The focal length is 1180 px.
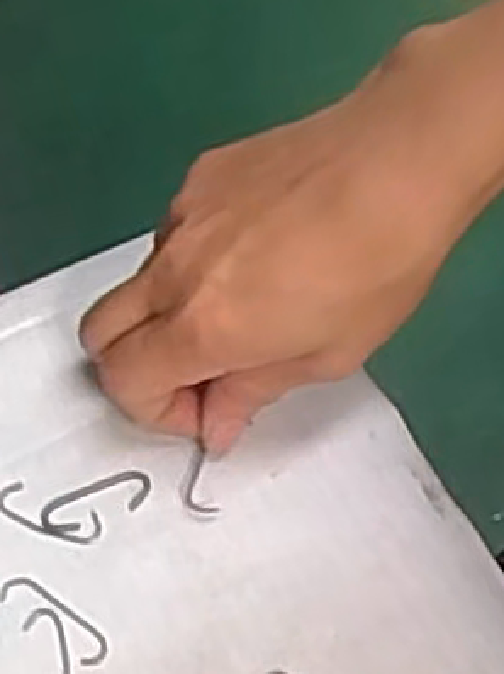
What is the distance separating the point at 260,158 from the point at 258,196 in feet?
0.05

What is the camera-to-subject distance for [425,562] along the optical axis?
35.6 centimetres

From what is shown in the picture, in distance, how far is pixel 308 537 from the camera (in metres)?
0.36

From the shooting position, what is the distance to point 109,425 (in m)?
0.38

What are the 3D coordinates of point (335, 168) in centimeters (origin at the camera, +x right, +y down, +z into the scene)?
(2.2, -4.3, 32.1)

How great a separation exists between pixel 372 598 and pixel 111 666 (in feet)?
0.26

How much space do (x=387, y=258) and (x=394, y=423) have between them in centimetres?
8.2

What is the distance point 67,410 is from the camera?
38.2cm

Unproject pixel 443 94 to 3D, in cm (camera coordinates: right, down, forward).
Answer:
(4.9, -6.1, 31.7)

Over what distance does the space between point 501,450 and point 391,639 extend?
0.98 metres

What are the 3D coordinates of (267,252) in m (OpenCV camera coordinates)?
(0.004, -0.022, 0.320)

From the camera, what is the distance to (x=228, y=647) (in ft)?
1.11

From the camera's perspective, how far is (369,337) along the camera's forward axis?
33.1 centimetres

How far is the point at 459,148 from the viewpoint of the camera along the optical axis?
12.33 inches

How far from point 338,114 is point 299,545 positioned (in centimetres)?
12.6

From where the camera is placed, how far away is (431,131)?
315 millimetres

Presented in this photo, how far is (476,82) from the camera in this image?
0.32 meters
